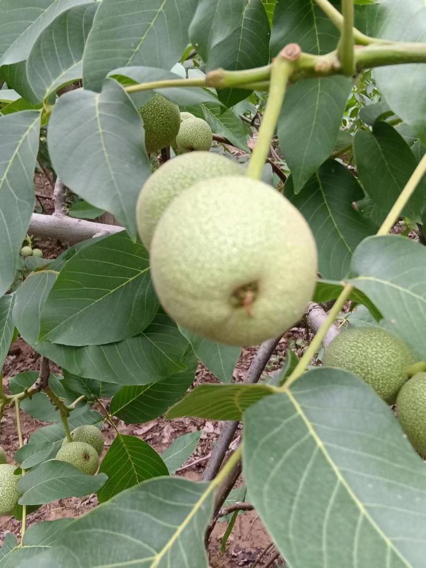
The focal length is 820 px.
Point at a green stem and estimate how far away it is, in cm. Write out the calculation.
Position in the image: (22, 469)
Opposite edges: (16, 398), (22, 545)
Apparent size = √((22 - 16)² + (545 - 398)²) = 147 px
True size ≈ 13.4 cm
Distance from the camera = focal length × true size / apparent size = 820 × 13.4 / 147 = 74.7 cm
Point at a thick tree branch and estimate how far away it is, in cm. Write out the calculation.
Position in the image: (67, 228)
Opposite edges: (30, 225), (123, 230)
Apparent size = √((123 - 30)² + (230 - 225)²) = 93 px
True size ≈ 8.8 cm
Distance from the camera = focal length × true size / apparent size = 820 × 8.8 / 93 = 77.6 cm
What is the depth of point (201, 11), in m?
0.54
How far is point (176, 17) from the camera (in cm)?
53.3
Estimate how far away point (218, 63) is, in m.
0.58
